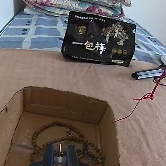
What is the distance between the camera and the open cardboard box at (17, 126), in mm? 278 mm.
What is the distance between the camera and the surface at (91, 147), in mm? 277 mm.
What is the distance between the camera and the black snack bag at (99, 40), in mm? 521 mm.
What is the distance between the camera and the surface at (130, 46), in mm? 549 mm.
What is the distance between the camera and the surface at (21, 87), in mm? 379 mm.
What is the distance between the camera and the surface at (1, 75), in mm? 400 mm.
